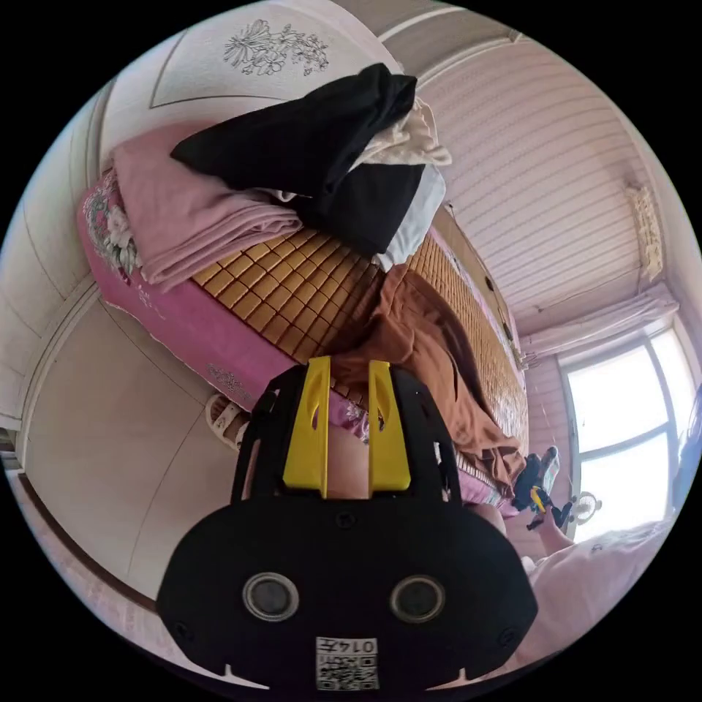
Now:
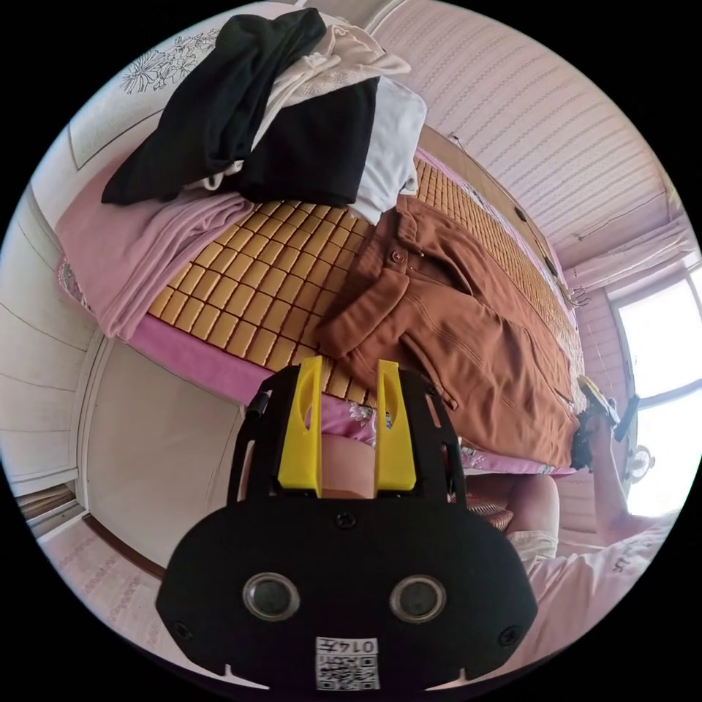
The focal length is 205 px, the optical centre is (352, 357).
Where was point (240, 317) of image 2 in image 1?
[277, 312]
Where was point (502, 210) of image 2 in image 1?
[475, 278]
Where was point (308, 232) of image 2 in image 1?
[335, 263]
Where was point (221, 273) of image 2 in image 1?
[267, 271]
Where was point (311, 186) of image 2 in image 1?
[358, 231]
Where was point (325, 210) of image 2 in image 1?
[348, 250]
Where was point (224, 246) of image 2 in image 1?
[271, 249]
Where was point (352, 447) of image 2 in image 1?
[347, 437]
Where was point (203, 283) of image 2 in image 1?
[250, 273]
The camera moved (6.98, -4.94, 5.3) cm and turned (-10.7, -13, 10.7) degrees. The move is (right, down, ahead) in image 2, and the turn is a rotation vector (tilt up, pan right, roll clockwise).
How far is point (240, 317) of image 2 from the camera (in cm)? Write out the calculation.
Match in image 1: (277, 312)
Lens distortion: too large to triangulate
Estimated depth ≈ 20.4 cm
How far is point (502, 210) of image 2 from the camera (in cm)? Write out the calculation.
Match in image 1: (475, 278)
Lens distortion: too large to triangulate
Estimated depth ≈ 72.4 cm
